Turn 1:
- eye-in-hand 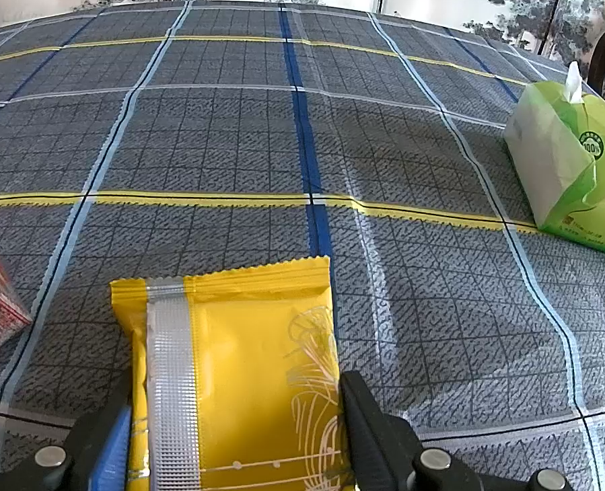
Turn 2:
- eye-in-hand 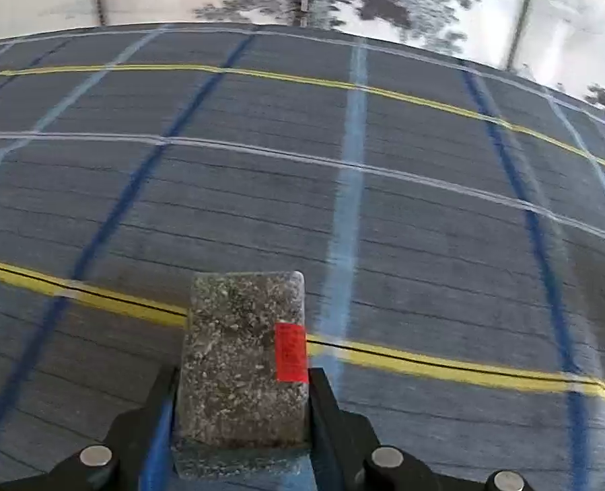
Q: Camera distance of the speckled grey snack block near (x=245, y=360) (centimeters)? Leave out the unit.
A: 10.3
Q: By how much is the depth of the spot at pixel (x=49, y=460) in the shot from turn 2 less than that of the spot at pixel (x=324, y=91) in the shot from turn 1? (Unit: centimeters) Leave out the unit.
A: 16.9
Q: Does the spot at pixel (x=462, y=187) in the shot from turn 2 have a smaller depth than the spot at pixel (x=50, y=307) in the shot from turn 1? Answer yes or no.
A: no
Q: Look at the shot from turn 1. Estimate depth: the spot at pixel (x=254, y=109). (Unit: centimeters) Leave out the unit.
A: 23.8
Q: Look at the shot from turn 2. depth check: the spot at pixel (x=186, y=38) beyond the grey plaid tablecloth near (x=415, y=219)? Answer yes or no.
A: yes
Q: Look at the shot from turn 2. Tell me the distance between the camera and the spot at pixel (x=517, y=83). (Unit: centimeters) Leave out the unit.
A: 36.9
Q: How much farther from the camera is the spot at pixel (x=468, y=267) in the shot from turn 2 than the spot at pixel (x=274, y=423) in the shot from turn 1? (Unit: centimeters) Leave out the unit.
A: 7.9
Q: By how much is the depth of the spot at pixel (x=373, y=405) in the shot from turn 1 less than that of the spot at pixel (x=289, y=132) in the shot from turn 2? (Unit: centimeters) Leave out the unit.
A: 14.2
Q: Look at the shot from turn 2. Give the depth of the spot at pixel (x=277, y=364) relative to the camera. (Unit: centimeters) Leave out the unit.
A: 10.4
